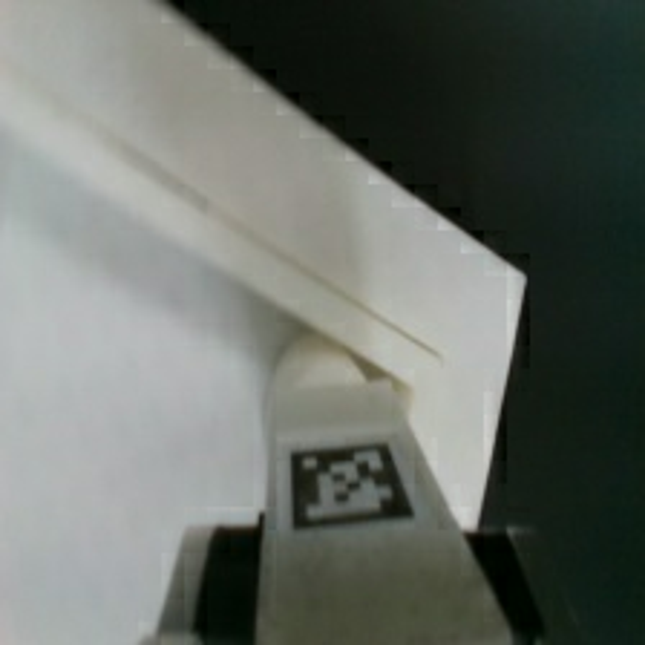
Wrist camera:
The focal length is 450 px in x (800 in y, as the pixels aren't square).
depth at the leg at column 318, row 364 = 0.131 m.
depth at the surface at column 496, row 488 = 0.167 m.
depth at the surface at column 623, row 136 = 0.165 m.
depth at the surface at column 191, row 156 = 0.112 m.
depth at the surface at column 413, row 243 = 0.125 m.
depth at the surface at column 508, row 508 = 0.169 m.
